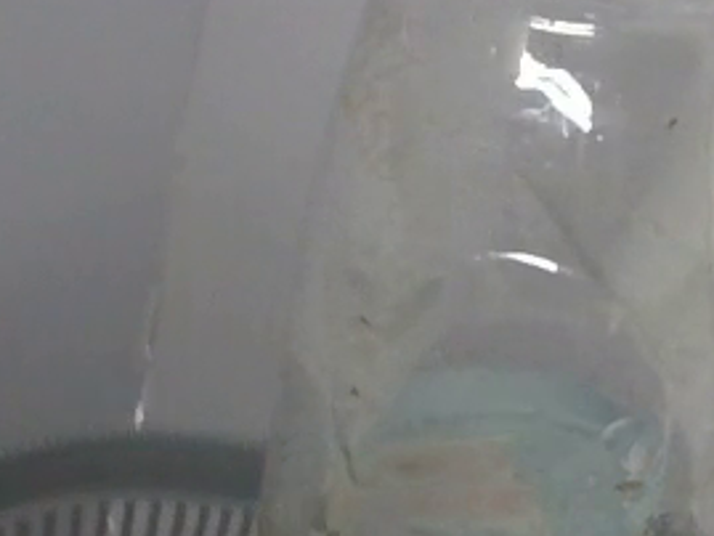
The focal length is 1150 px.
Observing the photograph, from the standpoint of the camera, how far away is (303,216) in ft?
1.285

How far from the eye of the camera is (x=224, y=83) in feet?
1.247

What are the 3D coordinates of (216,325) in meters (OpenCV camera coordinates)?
(-0.049, 0.021, 0.427)

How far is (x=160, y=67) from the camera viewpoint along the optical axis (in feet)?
1.174

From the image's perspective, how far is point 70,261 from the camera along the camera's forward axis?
1.174 feet

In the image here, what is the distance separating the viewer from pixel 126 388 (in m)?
0.440

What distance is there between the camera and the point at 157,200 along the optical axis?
39.5cm

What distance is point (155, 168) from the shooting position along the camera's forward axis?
38.5 centimetres

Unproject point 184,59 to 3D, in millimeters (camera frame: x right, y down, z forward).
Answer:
(-50, -62, 371)

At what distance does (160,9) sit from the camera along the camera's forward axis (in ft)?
1.121

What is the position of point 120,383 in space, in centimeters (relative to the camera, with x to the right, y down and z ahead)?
(-8.4, 4.3, 43.5)

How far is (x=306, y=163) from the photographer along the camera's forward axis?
382mm
